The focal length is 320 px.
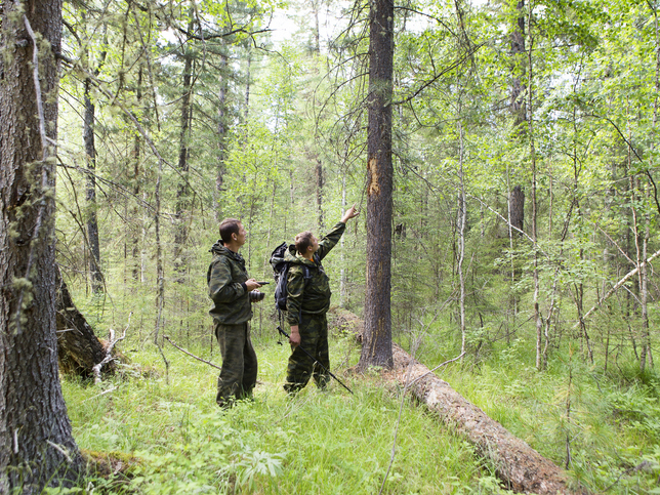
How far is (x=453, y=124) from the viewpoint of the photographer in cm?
685

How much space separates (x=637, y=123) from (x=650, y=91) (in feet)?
1.84

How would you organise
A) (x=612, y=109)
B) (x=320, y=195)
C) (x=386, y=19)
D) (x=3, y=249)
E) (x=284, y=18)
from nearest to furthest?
1. (x=3, y=249)
2. (x=386, y=19)
3. (x=612, y=109)
4. (x=284, y=18)
5. (x=320, y=195)

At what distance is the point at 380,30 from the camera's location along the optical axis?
17.1 ft

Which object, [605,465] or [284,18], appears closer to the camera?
[605,465]

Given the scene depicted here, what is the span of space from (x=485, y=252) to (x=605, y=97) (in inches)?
155

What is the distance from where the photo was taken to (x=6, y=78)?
2048 mm

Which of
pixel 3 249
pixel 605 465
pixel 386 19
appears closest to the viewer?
pixel 3 249

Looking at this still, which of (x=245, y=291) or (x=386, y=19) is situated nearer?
(x=245, y=291)

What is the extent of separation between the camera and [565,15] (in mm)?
6330

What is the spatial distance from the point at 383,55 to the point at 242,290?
4294 mm

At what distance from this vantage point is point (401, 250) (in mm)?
8125

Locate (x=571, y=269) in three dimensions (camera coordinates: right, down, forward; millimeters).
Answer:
(3987, 359, 5495)

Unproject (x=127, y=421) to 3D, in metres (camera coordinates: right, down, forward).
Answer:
(-2.15, 1.85, 3.36)

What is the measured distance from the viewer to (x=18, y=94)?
6.75 feet

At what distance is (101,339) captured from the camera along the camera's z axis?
5.53m

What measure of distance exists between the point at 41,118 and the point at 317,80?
13791 millimetres

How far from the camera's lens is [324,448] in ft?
10.4

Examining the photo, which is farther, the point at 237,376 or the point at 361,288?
the point at 361,288

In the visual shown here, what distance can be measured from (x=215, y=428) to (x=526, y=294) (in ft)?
24.6

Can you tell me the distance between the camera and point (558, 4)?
6.02 m

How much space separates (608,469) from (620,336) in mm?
3571

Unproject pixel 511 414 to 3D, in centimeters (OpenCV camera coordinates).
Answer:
(253, 234, 461)
